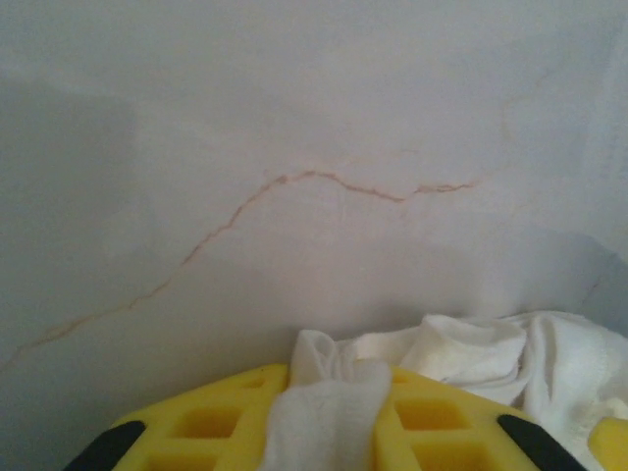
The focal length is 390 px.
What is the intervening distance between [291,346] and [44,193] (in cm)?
5.8

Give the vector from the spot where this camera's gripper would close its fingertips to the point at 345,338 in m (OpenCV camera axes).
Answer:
(0.007, -0.008, 0.006)

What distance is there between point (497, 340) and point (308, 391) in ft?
0.24

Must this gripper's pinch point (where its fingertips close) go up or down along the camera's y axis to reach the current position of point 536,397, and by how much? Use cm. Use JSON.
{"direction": "down", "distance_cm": 1.9}

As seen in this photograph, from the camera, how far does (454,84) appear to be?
10.7 centimetres

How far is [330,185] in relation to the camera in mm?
89

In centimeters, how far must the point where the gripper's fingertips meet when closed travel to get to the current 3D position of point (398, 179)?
5.4

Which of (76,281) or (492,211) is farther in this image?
(492,211)

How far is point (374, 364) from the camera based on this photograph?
86mm

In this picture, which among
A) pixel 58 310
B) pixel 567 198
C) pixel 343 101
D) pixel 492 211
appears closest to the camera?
pixel 58 310

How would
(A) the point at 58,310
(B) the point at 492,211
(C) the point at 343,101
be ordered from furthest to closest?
(B) the point at 492,211 → (C) the point at 343,101 → (A) the point at 58,310

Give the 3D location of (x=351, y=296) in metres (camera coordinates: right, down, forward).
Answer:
(0.009, 0.016, 0.098)

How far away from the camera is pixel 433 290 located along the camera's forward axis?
11.7 centimetres

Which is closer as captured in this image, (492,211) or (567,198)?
(492,211)

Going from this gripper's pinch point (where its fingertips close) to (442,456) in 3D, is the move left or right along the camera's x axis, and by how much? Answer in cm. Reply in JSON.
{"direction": "right", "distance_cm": 1.8}

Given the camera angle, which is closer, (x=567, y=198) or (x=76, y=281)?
(x=76, y=281)

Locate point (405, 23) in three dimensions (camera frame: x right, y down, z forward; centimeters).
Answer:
(2.2, -5.1, 9.3)

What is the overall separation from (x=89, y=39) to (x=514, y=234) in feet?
0.45

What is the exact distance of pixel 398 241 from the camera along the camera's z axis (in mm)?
105

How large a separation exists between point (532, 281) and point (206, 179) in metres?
0.14

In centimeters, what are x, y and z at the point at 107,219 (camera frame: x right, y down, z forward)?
(-3.5, -0.3, 6.4)

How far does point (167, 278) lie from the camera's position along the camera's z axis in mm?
71

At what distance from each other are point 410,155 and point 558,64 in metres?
0.08

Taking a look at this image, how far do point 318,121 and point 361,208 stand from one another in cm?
2.4

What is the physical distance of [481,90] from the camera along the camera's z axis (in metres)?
0.11

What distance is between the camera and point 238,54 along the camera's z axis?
7.2 centimetres

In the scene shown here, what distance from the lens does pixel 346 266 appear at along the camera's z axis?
0.10m
